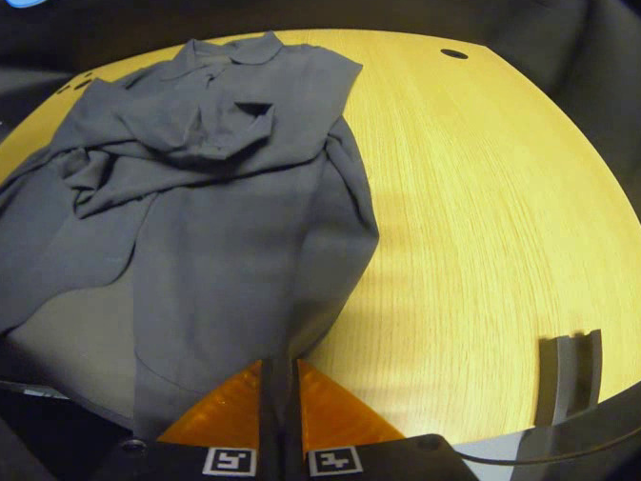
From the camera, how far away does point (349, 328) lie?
0.600 ft

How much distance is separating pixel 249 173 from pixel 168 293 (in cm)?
11.7

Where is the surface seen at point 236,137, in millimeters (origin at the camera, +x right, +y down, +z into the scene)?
(-68, -99, 236)

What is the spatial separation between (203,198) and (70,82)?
2.640 feet

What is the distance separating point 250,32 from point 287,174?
22.69 inches

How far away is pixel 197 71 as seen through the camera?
356mm

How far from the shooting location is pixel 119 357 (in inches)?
5.63

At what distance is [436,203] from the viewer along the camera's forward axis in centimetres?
23.8

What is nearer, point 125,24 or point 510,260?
point 510,260

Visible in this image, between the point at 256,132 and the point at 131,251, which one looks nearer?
the point at 131,251

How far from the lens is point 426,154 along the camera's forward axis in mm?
274

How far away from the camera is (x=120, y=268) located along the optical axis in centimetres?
17.7

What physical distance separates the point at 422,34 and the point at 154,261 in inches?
28.62

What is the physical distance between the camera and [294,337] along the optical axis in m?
0.161

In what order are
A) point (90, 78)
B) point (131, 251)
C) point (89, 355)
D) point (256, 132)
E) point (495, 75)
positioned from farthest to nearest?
1. point (90, 78)
2. point (495, 75)
3. point (256, 132)
4. point (131, 251)
5. point (89, 355)

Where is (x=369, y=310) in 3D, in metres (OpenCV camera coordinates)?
(0.032, 0.051, 0.189)

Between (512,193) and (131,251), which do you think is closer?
(131,251)

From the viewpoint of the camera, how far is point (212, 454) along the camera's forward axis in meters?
0.059

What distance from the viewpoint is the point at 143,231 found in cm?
19.3

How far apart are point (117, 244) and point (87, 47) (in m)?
0.753

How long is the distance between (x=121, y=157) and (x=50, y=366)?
223 mm

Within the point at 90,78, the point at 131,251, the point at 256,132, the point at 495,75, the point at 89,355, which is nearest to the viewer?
the point at 89,355

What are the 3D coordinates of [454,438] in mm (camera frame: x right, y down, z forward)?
(89, 135, 136)
